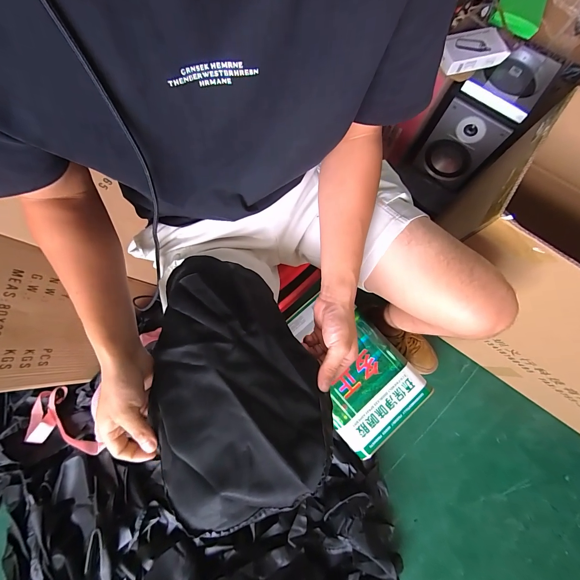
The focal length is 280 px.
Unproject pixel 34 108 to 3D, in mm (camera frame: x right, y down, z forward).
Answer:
(-194, -138, 214)

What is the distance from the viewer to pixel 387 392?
647 millimetres

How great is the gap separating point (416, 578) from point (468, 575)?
13.5 cm

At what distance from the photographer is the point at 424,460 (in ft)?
2.659

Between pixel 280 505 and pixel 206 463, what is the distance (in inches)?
3.72

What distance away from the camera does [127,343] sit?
0.365 meters

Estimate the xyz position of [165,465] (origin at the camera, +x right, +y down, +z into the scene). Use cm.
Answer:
(-14.5, 20.4, 32.7)

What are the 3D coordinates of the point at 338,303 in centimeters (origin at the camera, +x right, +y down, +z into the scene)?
(6.8, 1.9, 39.0)

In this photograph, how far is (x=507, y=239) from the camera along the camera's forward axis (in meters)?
0.437

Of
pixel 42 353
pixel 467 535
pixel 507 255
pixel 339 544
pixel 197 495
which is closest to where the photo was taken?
pixel 197 495

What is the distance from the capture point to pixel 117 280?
1.259 ft

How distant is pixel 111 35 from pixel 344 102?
20.4 centimetres

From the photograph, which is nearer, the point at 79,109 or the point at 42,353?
the point at 79,109

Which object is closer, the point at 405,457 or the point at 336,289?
the point at 336,289

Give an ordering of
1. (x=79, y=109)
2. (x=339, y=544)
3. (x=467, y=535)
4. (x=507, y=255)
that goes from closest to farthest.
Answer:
1. (x=79, y=109)
2. (x=507, y=255)
3. (x=339, y=544)
4. (x=467, y=535)

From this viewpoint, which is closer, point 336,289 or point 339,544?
point 336,289

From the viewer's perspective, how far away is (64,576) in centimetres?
56.0

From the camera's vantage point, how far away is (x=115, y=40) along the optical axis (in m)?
0.199

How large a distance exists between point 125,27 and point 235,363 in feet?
1.049

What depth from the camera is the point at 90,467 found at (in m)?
0.648

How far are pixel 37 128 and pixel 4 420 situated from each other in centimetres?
97.9

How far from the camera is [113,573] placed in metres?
0.587

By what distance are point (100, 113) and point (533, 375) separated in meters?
0.972
